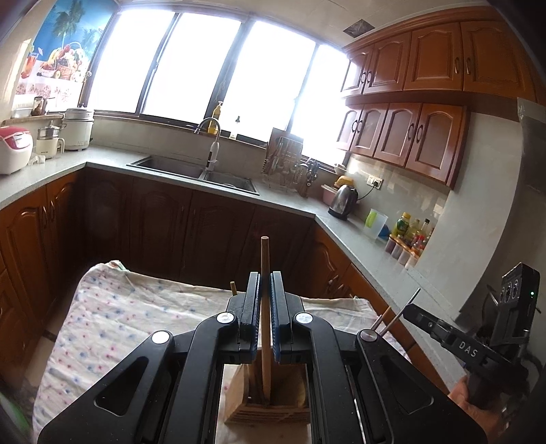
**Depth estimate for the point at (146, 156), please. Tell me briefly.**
132 cm, roughly.

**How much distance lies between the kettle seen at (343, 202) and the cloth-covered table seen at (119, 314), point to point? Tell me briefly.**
Just about 132 cm.

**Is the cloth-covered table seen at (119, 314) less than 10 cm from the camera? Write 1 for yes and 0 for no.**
0

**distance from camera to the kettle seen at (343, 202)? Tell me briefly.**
About 131 cm.

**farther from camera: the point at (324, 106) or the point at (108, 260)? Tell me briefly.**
The point at (324, 106) is the more distant one.

